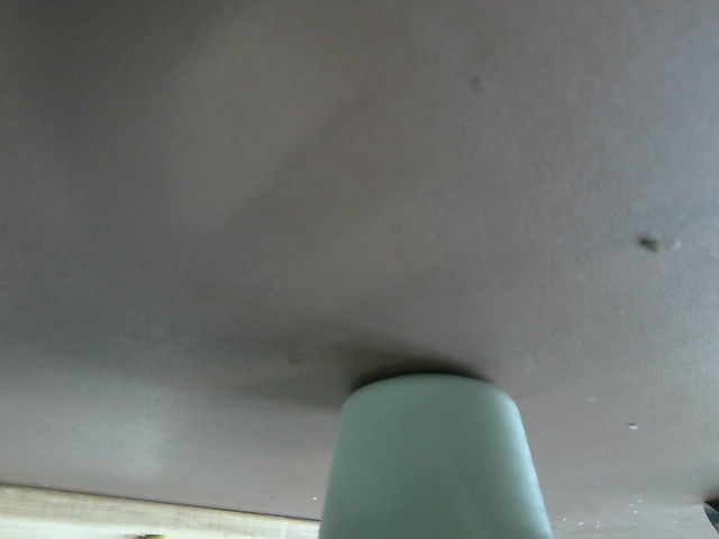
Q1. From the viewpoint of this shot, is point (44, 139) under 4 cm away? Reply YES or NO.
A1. NO

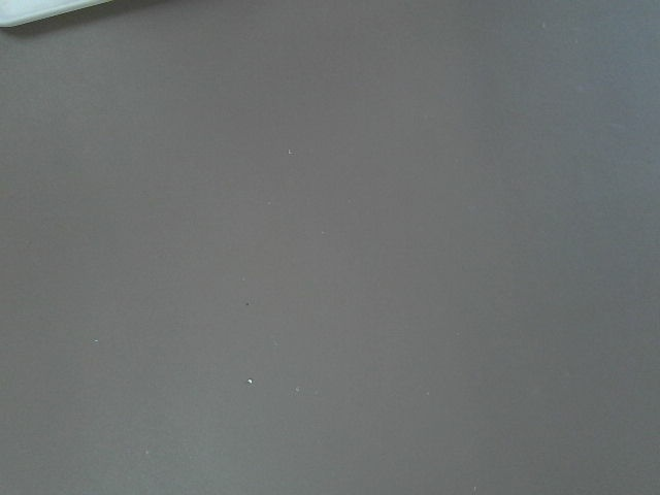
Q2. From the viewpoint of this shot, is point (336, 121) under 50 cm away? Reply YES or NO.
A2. YES

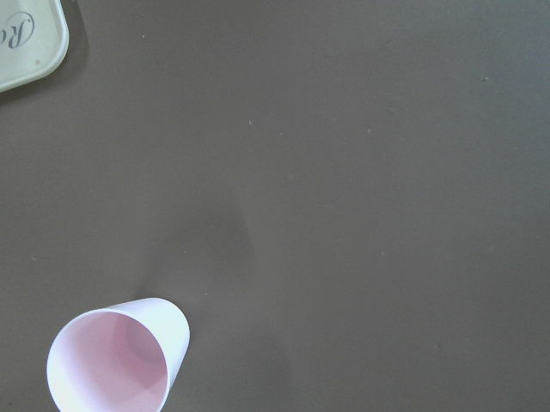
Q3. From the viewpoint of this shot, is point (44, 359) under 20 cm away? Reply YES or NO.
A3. NO

